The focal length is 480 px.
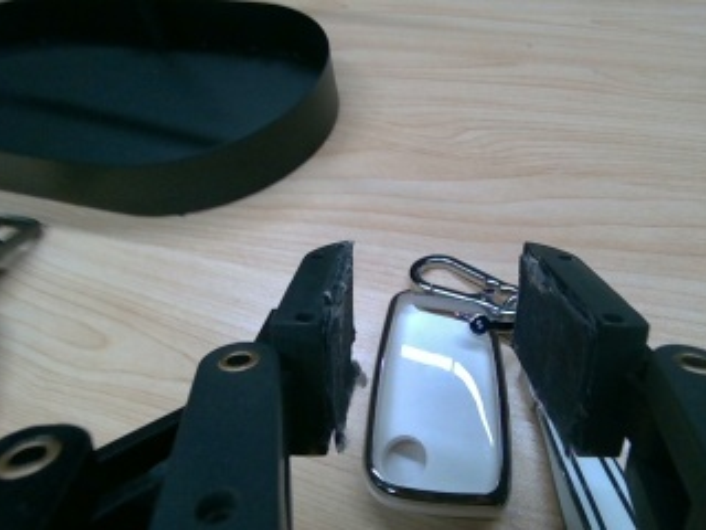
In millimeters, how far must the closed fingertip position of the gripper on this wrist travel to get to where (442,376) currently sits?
44

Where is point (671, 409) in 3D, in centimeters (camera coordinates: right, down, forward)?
(4.2, 1.9, 5.9)

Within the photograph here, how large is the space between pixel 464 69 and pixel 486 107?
0.042 meters

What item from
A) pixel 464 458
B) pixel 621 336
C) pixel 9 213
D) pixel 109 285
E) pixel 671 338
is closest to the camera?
pixel 621 336

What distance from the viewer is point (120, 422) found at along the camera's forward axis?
0.165 meters

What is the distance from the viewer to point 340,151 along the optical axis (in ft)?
0.797

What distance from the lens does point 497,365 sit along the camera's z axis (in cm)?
14.6

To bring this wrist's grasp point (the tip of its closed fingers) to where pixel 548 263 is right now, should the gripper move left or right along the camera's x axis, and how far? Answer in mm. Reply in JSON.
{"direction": "right", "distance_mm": 19}

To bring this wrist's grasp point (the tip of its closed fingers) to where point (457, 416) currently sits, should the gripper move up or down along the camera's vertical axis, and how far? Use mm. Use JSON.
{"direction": "down", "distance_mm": 37}

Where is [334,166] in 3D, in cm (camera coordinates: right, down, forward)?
(-0.9, -4.8, 23.6)

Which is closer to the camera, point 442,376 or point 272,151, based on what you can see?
point 442,376

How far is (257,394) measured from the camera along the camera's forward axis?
65 millimetres

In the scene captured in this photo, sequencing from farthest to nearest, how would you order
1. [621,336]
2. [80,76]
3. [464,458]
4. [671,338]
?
[80,76]
[671,338]
[464,458]
[621,336]

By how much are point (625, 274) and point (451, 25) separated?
0.222 metres

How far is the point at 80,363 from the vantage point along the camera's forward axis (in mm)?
183

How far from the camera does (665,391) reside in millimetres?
61

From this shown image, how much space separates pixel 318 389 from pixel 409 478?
0.065 metres

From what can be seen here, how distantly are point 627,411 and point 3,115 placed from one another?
36.2 centimetres

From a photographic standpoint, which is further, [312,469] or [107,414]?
[107,414]

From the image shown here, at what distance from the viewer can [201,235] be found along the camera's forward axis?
0.714ft

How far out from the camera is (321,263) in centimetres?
9.8

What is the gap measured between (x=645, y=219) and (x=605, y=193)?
0.068 ft

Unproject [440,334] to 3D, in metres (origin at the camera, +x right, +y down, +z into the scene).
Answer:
(0.028, 0.022, 0.153)

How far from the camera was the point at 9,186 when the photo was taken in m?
0.253

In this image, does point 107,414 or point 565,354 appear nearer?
point 565,354

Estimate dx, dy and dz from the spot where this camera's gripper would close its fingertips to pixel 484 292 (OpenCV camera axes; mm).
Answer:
(28, 3, 57)

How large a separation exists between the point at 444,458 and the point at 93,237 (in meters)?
0.184
